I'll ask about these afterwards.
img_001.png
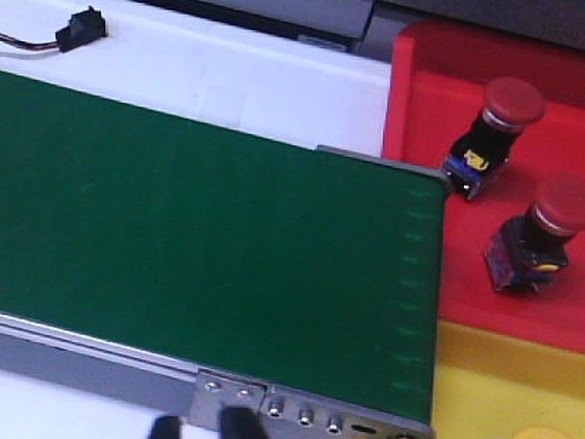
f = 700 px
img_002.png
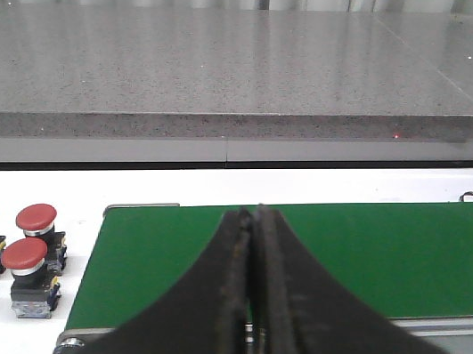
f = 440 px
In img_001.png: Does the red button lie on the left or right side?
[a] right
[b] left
[a] right
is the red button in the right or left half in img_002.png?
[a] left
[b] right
[a] left
